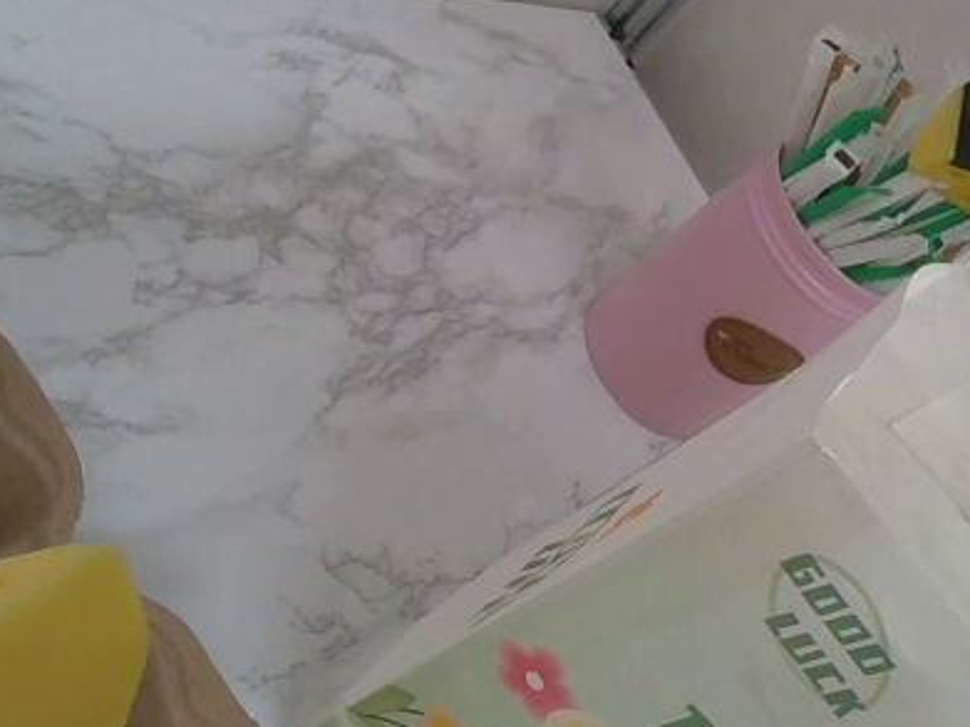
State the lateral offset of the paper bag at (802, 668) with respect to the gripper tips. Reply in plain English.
1.4 inches to the right, roughly.
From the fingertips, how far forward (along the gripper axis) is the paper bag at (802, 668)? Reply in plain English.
2.5 inches forward.
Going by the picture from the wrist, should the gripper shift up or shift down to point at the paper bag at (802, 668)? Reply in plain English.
Shift down, then it points at the paper bag at (802, 668).
